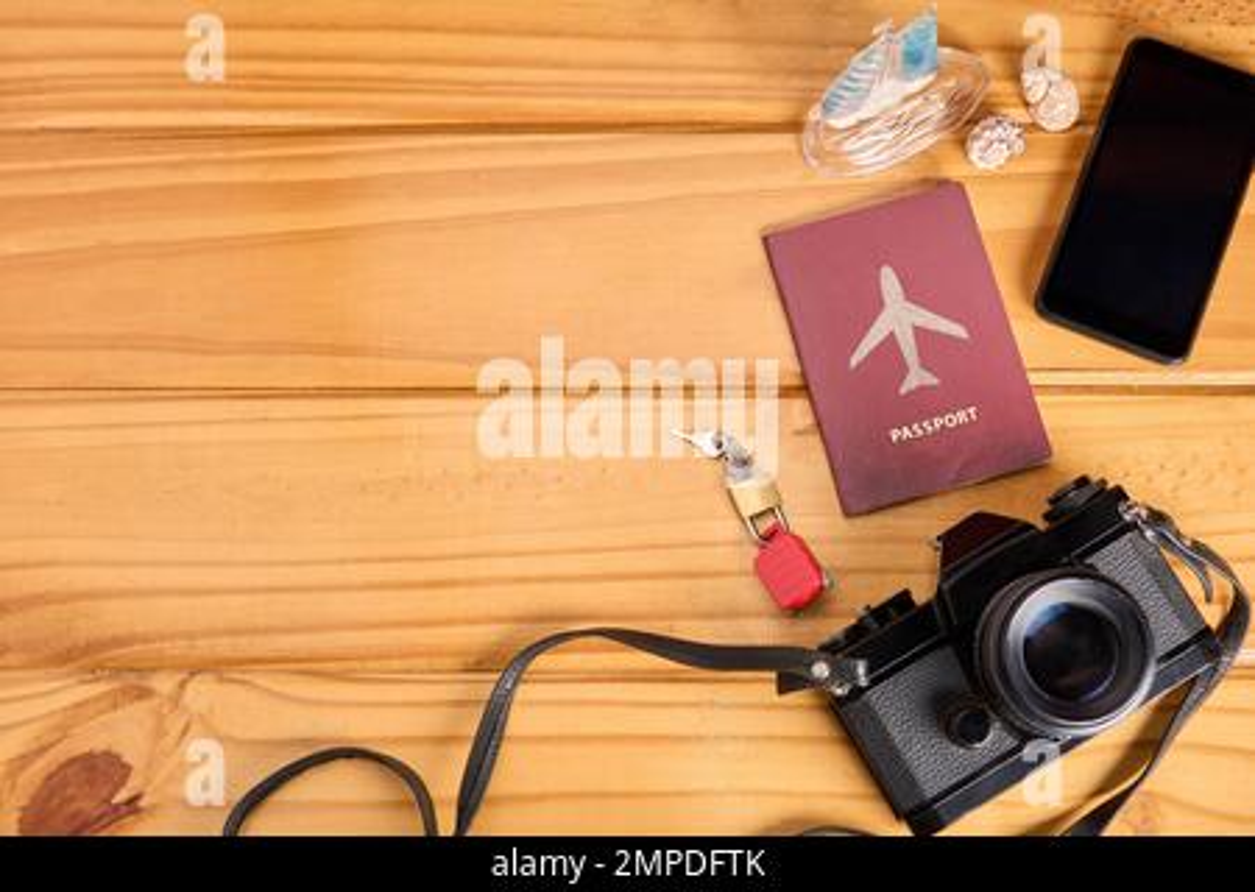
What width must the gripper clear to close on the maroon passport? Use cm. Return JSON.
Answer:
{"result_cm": 8.8}
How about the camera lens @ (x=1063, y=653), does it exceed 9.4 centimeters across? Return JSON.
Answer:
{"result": false}
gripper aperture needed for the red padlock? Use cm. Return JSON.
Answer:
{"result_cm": 2.4}
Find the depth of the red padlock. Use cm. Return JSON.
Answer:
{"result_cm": 95.2}
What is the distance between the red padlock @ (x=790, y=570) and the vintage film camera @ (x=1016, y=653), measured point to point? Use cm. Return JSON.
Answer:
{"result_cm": 10.5}
